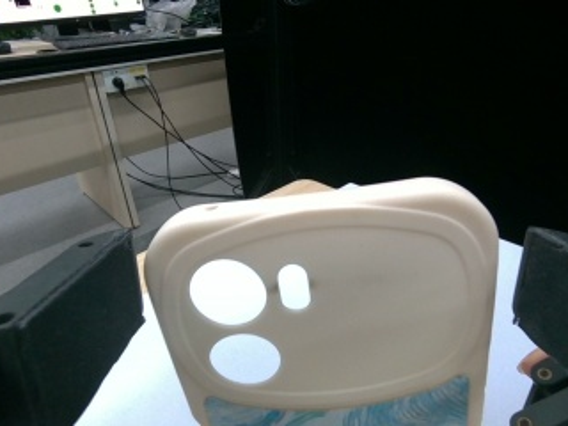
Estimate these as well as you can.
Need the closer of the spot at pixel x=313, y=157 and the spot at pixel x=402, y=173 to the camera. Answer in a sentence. The spot at pixel x=402, y=173 is closer.
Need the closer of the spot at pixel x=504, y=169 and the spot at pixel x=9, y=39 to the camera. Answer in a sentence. The spot at pixel x=504, y=169 is closer.
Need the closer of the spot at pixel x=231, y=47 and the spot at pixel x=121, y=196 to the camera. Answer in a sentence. The spot at pixel x=231, y=47 is closer.
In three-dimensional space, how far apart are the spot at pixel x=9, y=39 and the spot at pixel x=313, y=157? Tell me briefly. About 124 cm, straight-line.
